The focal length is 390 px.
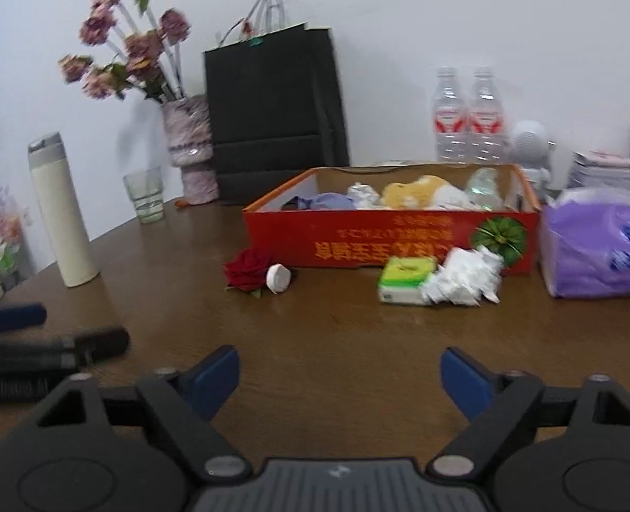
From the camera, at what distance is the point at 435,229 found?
372mm

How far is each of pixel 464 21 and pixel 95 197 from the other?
1223 mm

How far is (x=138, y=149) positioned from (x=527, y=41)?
3.289 ft

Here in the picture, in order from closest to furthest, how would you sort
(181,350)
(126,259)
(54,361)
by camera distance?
(54,361)
(181,350)
(126,259)

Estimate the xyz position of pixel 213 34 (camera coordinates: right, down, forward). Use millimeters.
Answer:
(-240, -507, 766)

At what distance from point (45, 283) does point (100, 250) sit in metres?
0.136

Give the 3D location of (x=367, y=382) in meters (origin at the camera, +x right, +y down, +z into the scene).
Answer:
(0.037, 0.090, 0.265)

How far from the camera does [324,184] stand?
0.637 m

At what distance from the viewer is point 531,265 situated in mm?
349

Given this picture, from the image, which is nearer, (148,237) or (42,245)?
(148,237)

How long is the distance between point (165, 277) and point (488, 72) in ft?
1.972

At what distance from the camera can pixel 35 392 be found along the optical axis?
0.127m

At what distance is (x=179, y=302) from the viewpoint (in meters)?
0.422

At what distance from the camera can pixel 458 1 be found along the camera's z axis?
54.8 centimetres

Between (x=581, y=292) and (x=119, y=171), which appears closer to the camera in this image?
(x=581, y=292)

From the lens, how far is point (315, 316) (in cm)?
35.6

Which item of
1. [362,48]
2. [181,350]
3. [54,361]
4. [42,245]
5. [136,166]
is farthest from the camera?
[42,245]

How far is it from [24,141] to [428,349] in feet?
5.882

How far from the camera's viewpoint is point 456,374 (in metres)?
0.116

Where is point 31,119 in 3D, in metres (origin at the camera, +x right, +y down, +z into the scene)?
(-1.183, -0.556, 1.211)

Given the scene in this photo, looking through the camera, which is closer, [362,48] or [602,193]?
[602,193]

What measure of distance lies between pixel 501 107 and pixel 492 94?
2.8 cm

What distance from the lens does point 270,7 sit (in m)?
0.687
